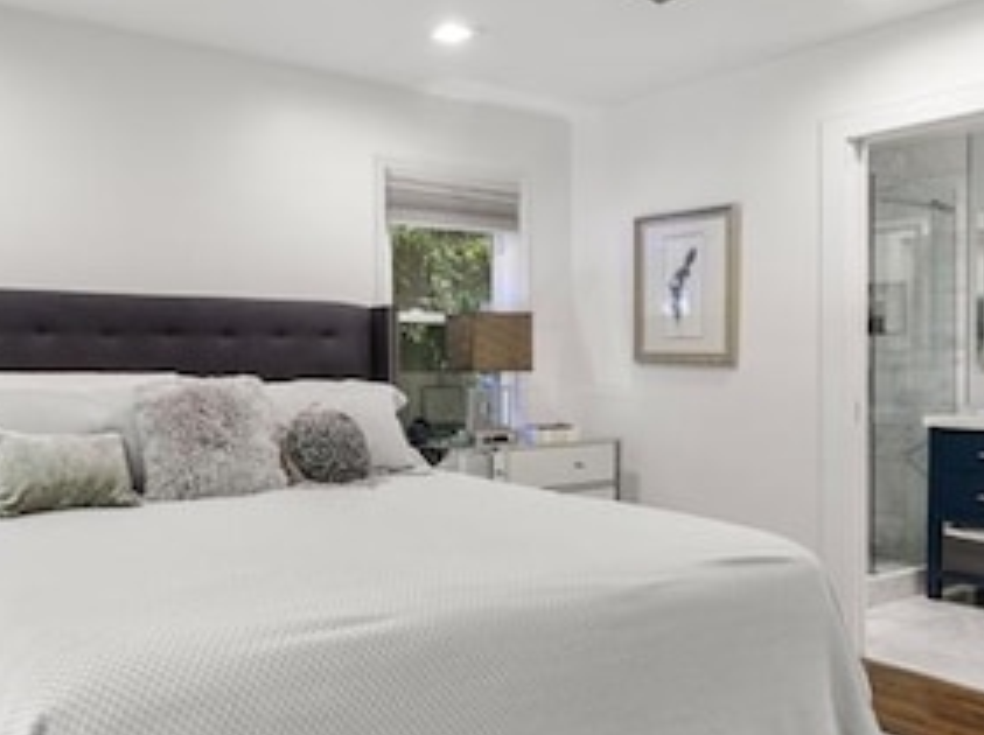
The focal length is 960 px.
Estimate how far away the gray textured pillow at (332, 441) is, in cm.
322.3
